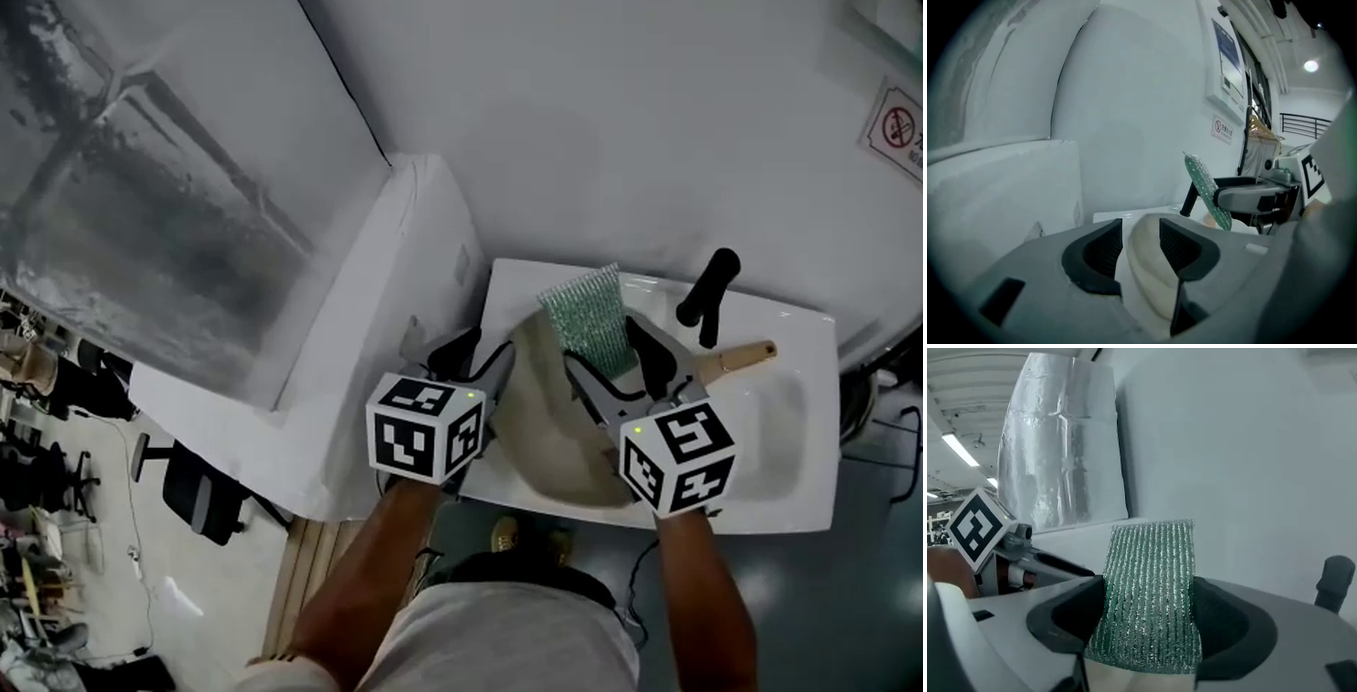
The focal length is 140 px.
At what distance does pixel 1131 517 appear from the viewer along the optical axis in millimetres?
509

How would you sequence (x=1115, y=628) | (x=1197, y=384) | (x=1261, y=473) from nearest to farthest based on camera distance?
(x=1115, y=628)
(x=1261, y=473)
(x=1197, y=384)

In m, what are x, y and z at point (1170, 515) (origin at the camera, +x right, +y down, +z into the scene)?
(0.079, -0.012, 0.381)

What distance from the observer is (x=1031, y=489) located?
279 mm

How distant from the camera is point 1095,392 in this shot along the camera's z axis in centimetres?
36.2

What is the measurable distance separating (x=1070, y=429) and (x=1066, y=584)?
42.2cm

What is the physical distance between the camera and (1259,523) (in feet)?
0.70

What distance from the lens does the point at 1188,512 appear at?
0.34 meters

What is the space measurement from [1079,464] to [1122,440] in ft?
0.86

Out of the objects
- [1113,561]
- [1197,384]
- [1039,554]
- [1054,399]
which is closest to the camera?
[1113,561]

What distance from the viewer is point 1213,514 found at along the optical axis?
0.945ft

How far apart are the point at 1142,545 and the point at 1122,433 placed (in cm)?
55.7

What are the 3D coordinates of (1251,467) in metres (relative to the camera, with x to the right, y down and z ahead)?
(0.214, -0.100, 0.213)

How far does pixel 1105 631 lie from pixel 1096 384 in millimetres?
657

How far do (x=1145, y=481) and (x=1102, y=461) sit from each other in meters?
0.15

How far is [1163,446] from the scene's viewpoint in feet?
1.20

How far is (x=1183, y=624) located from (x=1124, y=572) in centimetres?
5.6

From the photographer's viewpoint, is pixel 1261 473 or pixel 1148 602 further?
pixel 1261 473

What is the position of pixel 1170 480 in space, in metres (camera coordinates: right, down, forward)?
(0.079, -0.111, 0.366)

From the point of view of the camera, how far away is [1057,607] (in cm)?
4.8

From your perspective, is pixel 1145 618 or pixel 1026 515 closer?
pixel 1145 618

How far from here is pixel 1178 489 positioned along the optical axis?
35.1 centimetres

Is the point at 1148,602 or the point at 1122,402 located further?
the point at 1122,402
